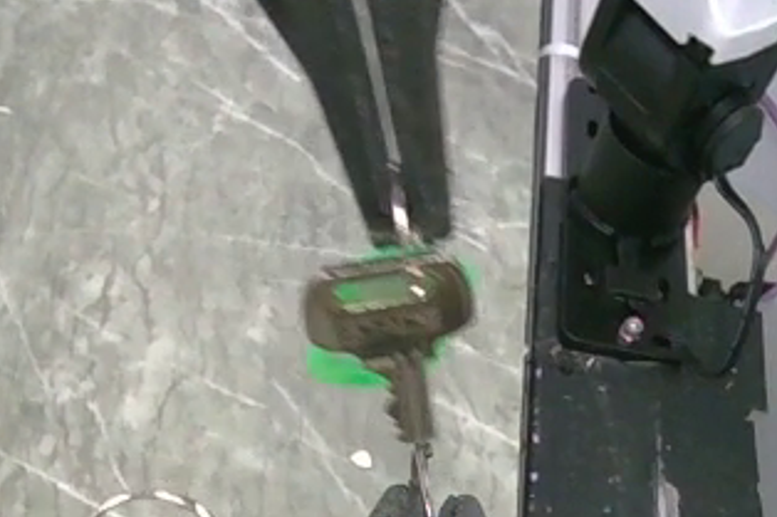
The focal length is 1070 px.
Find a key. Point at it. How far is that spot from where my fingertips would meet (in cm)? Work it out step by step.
Where the fingertips would meet: pixel (438, 515), depth ≈ 14.9 cm
Key: pixel (387, 303), depth ≈ 15.0 cm
Ahead = object depth - fingertip depth = 15.0 - 14.9 = 0.1 cm
Right of the fingertips ≈ -0.7 cm
Down from the fingertips ≈ -3.0 cm
Total distance = √(ahead² + right² + down²) = √(0.1² + (-0.7)² + (-3.0)²) = 3.1 cm
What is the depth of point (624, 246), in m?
0.57
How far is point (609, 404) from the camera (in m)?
0.53
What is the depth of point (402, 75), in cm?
13.1
